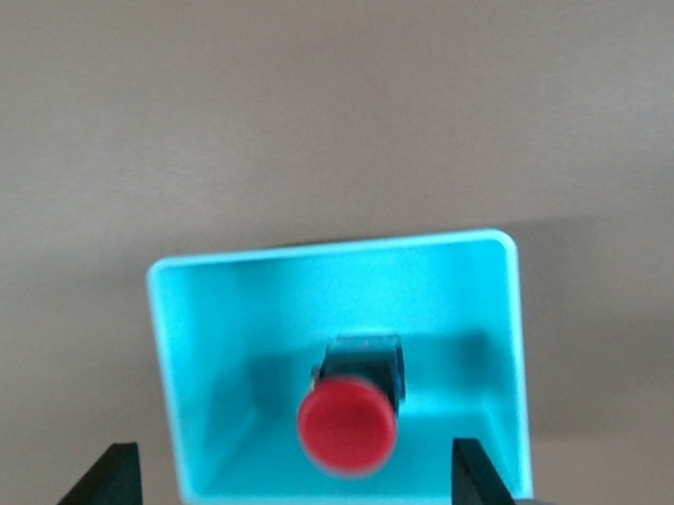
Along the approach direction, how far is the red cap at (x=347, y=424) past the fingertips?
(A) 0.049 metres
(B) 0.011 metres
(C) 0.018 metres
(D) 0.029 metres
D

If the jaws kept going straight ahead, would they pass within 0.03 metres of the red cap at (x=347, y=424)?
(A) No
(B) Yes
B

